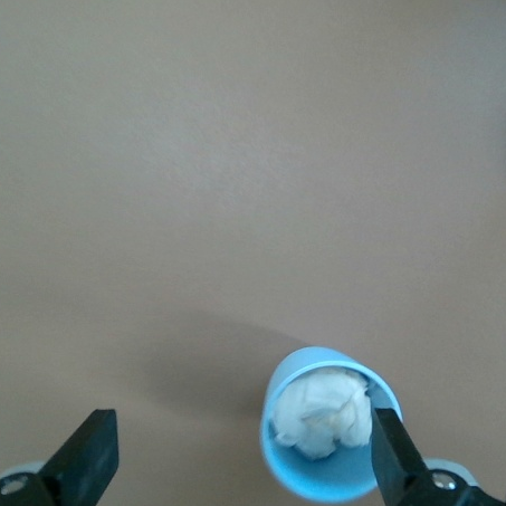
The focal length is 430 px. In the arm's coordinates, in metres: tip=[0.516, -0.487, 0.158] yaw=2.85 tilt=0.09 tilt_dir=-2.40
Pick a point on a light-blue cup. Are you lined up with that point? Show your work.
Light-blue cup: pixel (337, 478)
Spot straight below the gripper: (250, 331)
Gap right in the image ≈ 0.054 m
Gap up in the image ≈ -0.079 m
Image right, in the arm's axes = (cos(yaw), sin(yaw)) = (cos(2.85), sin(2.85)) = (-0.958, 0.287)
Image up, in the arm's axes = (-sin(yaw), cos(yaw)) = (-0.287, -0.958)
Move = gap right × image right + gap up × image up = 0.054 × (-0.958, 0.287) + (-0.079) × (-0.287, -0.958) = (-0.029, 0.091) m
New position = tip + move = (0.516, -0.487) + (-0.029, 0.091) = (0.487, -0.396) m
Length of the move = √((-0.029)² + 0.091²) = 0.096 m
Lined up (within 0.02 m)? 0.096 ≥ 0.02, so no
